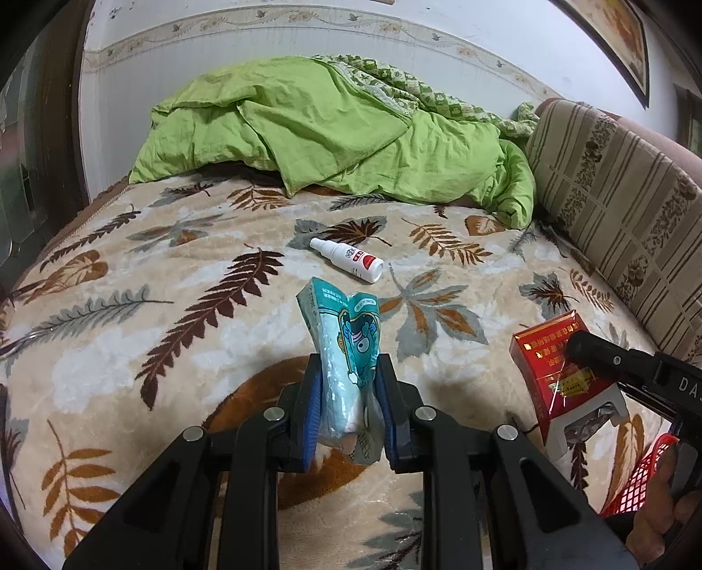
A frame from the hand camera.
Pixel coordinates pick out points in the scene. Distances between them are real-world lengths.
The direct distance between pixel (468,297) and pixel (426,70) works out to 87 cm.
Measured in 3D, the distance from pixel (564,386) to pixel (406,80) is 85 cm.
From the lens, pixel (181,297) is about 24 cm away.
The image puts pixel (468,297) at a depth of 32 cm.
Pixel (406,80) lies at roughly 61 cm from the camera.
